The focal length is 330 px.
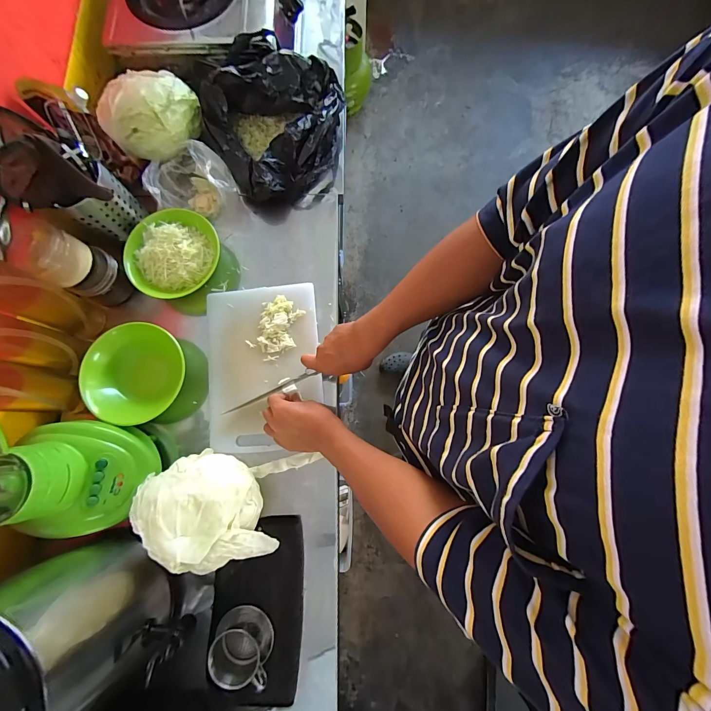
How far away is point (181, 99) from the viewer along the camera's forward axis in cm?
61.5

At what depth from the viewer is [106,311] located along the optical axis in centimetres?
64.6

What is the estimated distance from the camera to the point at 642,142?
228mm

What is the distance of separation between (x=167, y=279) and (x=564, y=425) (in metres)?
0.651

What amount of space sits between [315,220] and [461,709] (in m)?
1.664

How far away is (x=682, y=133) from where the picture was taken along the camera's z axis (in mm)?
196

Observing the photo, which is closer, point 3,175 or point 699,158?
point 699,158

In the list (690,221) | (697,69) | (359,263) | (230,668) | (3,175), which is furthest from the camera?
(359,263)

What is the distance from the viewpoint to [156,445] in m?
0.597

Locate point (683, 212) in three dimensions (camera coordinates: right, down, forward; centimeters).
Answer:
(17.2, -7.5, 17.5)

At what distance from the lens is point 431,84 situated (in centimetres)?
158.3

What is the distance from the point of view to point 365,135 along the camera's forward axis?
157.5cm

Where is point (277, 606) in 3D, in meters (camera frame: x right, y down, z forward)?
(-0.129, 0.414, 0.551)

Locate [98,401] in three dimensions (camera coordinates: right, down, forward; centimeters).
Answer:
(-41.6, 7.4, 54.1)

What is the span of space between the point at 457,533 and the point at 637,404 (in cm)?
18.9

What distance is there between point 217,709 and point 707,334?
29.75 inches

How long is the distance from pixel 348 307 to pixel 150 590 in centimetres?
108.5

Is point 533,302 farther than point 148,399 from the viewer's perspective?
No

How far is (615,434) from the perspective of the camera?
17.4cm

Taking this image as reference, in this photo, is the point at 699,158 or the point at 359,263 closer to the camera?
the point at 699,158

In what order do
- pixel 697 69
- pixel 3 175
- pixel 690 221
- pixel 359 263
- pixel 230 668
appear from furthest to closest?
pixel 359 263 → pixel 230 668 → pixel 3 175 → pixel 697 69 → pixel 690 221

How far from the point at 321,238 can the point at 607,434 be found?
0.612 metres

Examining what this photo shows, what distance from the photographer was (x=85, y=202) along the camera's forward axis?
1.771 feet
